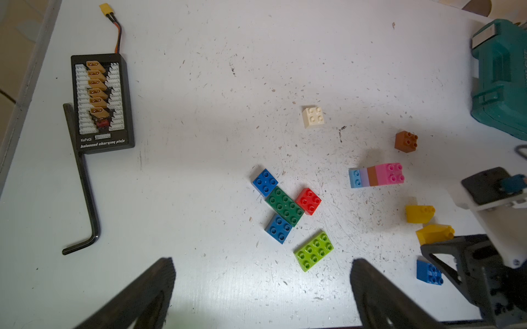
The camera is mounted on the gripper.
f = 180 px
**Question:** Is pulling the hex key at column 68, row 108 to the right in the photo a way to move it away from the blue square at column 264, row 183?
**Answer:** no

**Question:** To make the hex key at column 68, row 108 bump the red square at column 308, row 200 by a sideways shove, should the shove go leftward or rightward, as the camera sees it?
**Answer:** rightward

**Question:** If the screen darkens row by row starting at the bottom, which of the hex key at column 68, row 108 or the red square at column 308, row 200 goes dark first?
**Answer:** the red square

